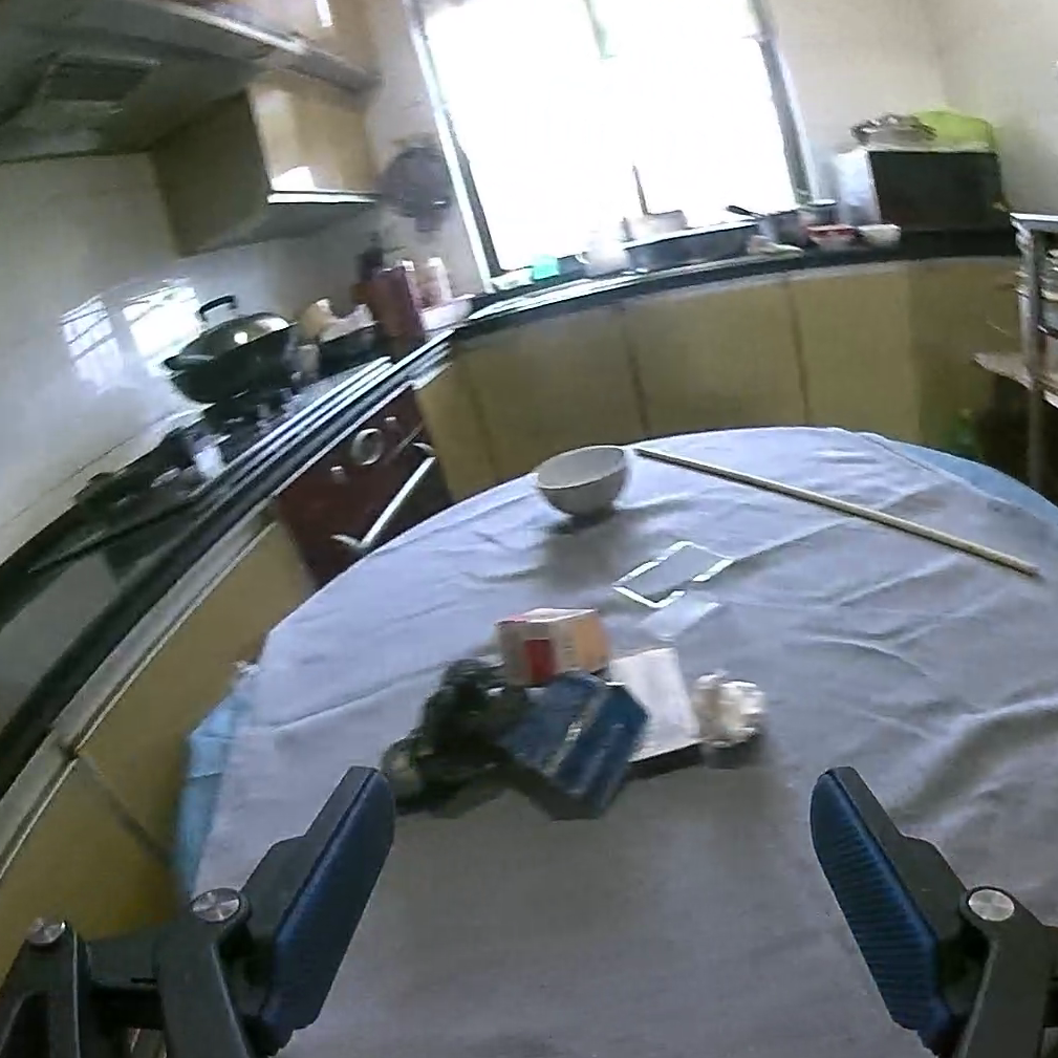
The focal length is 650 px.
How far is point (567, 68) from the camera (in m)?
1.56
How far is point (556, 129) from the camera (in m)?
1.69
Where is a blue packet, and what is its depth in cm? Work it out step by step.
Location: (584, 740)
Endpoints: (521, 714), (627, 772)
Apparent size = √((627 - 521)² + (772 - 714)²) = 121 px
Physical size ≈ 7.7 cm
Distance = focal length × physical size / apparent size = 650 × 7.7 / 121 = 41.4 cm
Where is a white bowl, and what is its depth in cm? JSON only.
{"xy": [586, 480], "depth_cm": 68.3}
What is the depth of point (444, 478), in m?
1.30
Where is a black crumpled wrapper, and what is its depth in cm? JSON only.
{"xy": [458, 719], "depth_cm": 41.1}
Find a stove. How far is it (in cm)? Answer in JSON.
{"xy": [148, 476], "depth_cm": 79.0}
